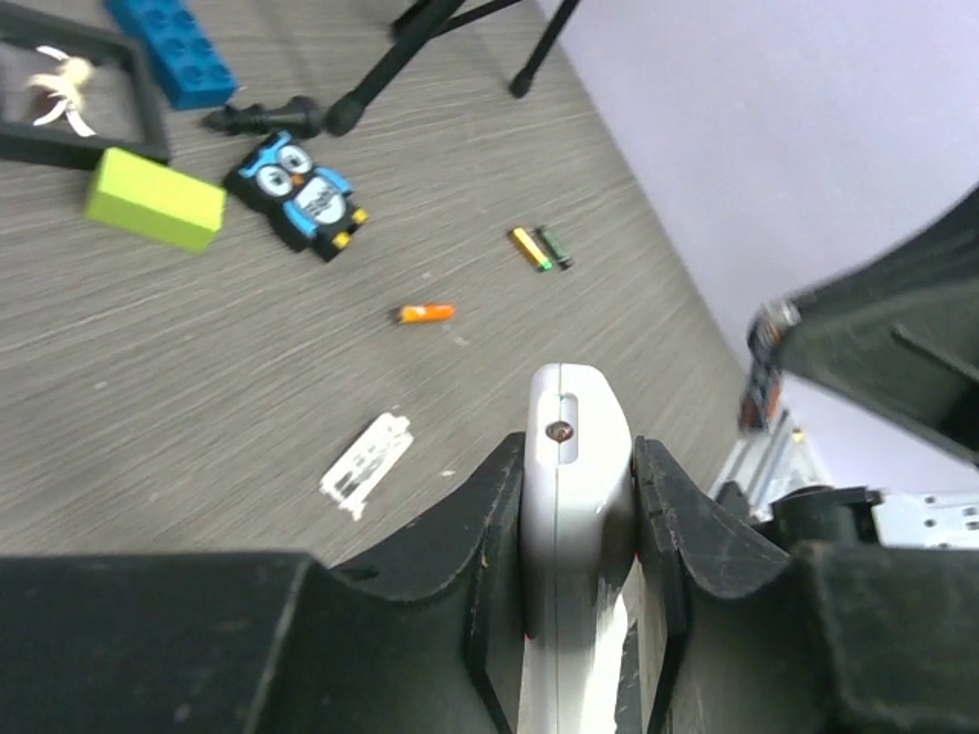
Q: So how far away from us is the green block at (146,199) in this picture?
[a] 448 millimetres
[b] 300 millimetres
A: b
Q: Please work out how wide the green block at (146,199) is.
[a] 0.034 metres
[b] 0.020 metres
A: a
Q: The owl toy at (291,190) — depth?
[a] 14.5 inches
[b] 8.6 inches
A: a
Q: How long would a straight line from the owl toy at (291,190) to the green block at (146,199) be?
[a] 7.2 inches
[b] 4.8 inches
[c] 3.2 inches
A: c
